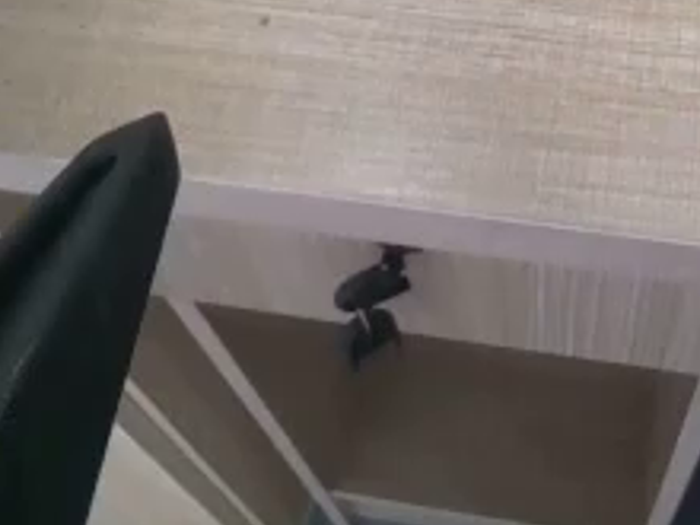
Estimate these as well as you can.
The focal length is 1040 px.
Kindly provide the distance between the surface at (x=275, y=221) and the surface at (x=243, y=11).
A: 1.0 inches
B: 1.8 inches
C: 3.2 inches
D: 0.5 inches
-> C
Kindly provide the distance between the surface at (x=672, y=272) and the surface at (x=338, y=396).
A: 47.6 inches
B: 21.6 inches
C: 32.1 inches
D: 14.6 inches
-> B
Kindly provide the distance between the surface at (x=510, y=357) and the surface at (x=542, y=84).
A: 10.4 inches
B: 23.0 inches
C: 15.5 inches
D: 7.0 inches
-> B
